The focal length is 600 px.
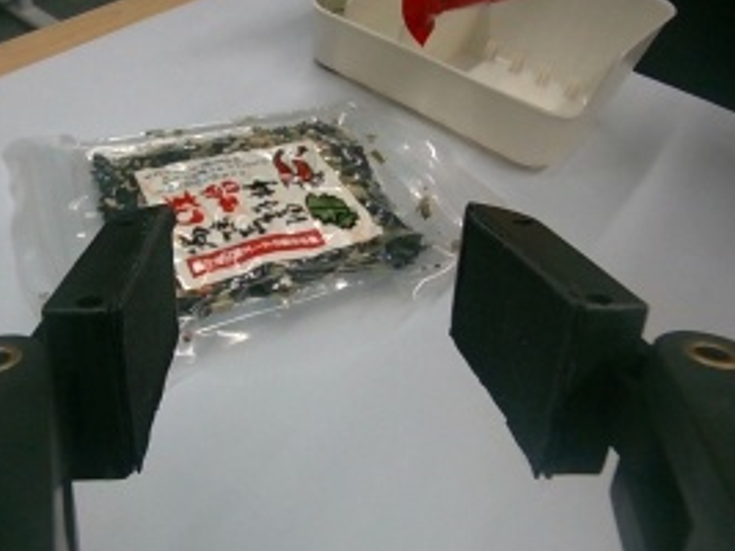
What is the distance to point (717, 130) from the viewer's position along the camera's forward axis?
1.779 feet

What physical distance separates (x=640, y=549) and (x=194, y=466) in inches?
8.29

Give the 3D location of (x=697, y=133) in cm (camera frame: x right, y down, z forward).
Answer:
(26.8, -11.7, 53.4)

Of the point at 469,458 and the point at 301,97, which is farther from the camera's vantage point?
the point at 301,97

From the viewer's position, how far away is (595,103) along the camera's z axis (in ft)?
1.405

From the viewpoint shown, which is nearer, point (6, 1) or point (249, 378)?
point (249, 378)

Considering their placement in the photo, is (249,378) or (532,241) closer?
(532,241)

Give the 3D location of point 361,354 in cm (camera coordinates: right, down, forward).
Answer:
(-0.4, 4.0, 30.9)

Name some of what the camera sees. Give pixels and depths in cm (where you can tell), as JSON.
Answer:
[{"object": "tray", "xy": [510, 67], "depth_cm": 53.7}, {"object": "clear packet", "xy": [249, 219]}]

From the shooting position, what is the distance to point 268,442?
26.5 centimetres

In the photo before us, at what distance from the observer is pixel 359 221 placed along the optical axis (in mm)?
351

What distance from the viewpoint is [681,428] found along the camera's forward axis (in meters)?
0.069

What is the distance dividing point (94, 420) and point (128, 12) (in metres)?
0.550

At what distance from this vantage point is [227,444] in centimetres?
25.9

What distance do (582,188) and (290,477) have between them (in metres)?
0.303

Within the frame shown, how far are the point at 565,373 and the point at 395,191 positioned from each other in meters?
0.305

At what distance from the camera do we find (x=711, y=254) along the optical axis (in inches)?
16.73

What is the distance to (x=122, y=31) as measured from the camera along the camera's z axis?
47.7cm
